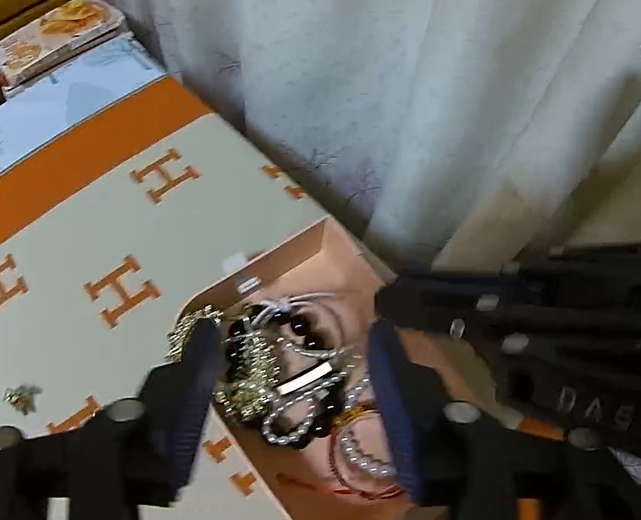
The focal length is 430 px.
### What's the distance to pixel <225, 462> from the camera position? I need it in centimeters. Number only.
24.8

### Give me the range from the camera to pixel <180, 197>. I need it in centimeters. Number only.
33.2

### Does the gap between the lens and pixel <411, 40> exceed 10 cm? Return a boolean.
True

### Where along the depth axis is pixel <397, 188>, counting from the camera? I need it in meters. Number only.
0.353

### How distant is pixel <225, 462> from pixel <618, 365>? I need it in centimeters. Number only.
23.7

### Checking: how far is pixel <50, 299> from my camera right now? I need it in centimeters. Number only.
28.1

